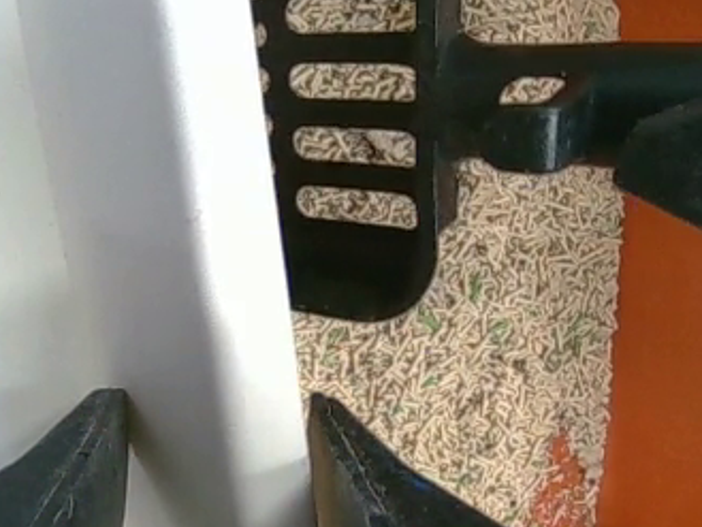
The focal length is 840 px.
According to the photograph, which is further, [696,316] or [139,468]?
[696,316]

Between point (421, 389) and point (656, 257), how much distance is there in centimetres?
11.2

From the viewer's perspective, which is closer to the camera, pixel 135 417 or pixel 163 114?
pixel 163 114

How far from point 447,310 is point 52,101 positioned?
212 millimetres

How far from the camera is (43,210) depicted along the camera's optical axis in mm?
129

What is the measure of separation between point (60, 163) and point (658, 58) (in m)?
0.101

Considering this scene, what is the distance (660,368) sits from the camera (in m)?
0.361

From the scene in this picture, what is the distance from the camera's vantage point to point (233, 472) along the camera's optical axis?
0.345 ft

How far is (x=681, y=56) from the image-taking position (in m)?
0.150

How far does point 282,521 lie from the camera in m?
0.107

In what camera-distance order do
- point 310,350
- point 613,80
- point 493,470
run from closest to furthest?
point 613,80 < point 310,350 < point 493,470

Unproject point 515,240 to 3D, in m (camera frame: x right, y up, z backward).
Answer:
(0.060, 0.008, -0.325)

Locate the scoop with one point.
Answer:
[357,45]

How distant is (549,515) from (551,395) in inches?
2.19

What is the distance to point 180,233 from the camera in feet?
0.326

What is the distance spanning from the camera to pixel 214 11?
95 mm

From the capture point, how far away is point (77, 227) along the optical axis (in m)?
0.124

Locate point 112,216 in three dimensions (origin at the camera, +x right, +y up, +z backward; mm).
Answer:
(-33, 7, -114)
